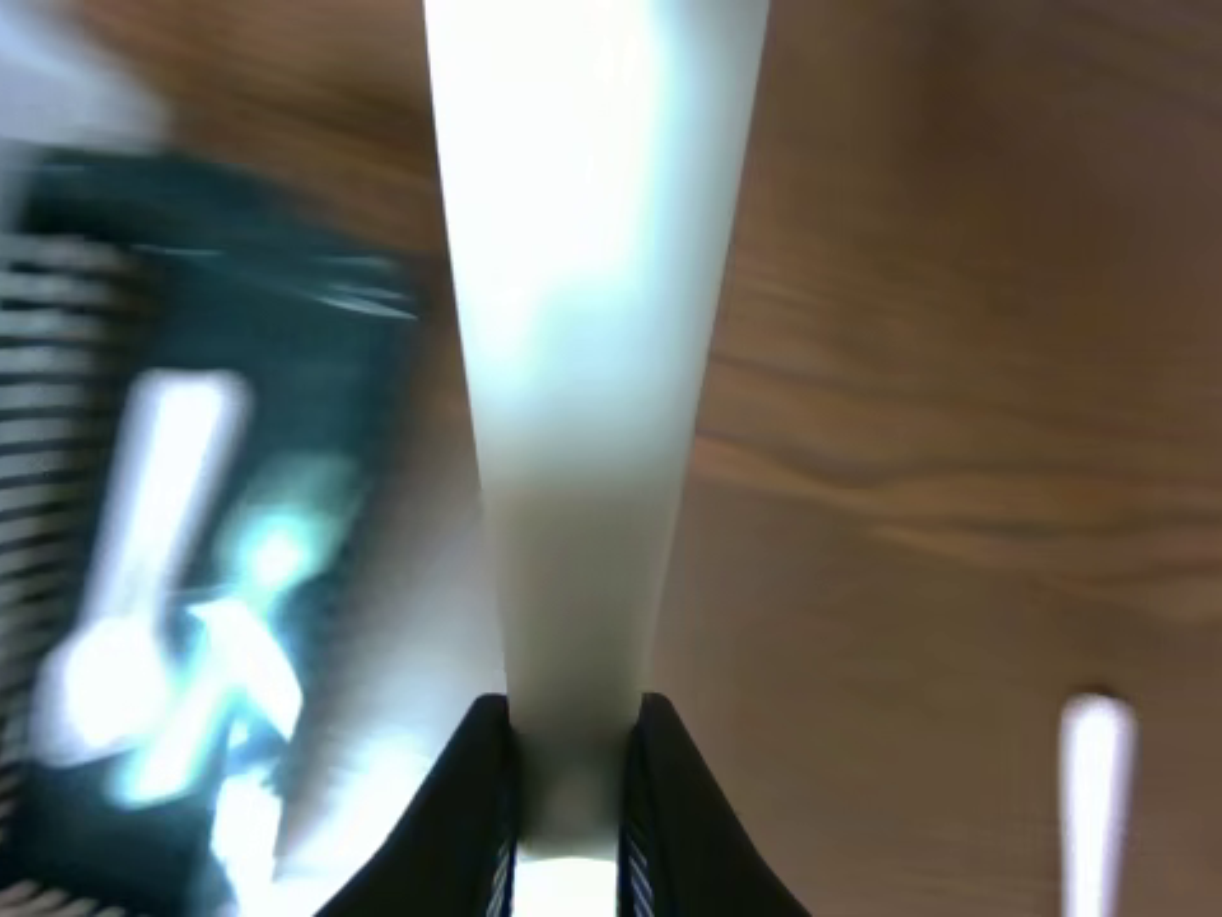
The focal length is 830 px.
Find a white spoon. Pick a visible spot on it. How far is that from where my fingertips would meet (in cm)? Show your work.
Where the fingertips would meet: pixel (563, 758), depth ≈ 9.5 cm
White spoon: pixel (1095, 724), depth ≈ 33.6 cm
Forward = object depth − fingertip depth = 33.6 − 9.5 = 24.1 cm
Right of the fingertips ≈ 21.8 cm
Down from the fingertips ≈ 7.6 cm
Distance = √(forward² + right² + down²) = √(24.1² + 21.8² + 7.6²) = 33.4 cm
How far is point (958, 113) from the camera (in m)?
0.318
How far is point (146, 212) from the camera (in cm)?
32.1
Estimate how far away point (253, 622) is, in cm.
33.2
